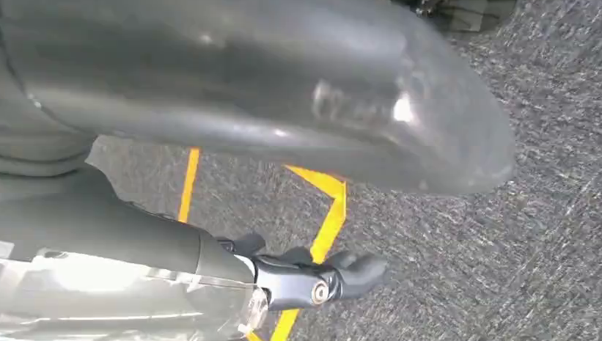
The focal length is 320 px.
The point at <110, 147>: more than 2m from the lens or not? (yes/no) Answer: No.
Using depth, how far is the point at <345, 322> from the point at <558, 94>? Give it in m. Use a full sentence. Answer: The point at <345, 322> and the point at <558, 94> sit about 0.597m from each other.
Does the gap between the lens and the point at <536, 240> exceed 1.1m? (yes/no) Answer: No.
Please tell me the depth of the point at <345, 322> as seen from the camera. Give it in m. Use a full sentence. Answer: The camera is separated from the point at <345, 322> by 0.723m.
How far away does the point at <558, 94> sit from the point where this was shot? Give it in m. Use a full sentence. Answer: The camera sees the point at <558, 94> at a depth of 0.475m.
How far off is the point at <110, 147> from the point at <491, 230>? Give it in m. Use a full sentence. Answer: Between the point at <491, 230> and the point at <110, 147>, the distance is 1.340m.
